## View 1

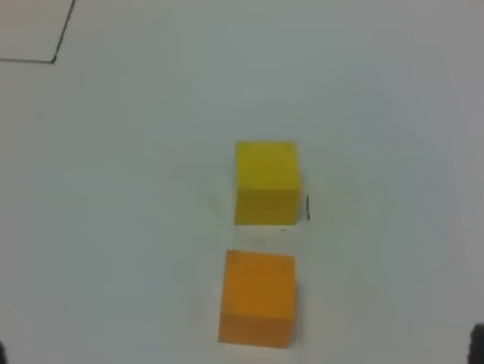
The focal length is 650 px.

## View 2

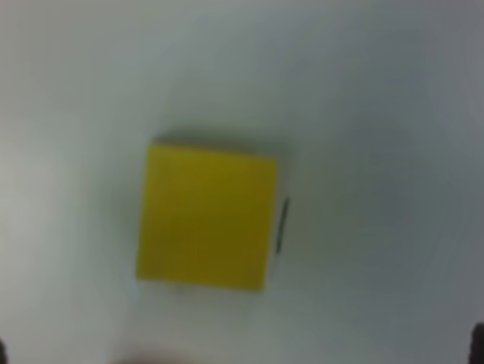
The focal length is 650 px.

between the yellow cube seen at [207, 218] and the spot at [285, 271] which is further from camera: spot at [285, 271]
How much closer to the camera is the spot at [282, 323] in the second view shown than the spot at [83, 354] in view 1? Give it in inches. 5.0
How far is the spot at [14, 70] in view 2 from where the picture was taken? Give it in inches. 8.6
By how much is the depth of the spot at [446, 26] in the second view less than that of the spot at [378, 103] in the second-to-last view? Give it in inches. 10.9
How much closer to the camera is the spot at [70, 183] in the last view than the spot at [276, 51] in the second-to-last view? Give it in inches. 12.8
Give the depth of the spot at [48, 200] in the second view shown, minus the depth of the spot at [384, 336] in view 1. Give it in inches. -6.3
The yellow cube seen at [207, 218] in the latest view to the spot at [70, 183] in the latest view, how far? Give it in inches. 2.3
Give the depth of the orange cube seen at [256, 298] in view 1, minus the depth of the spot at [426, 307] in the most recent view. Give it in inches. 4.5
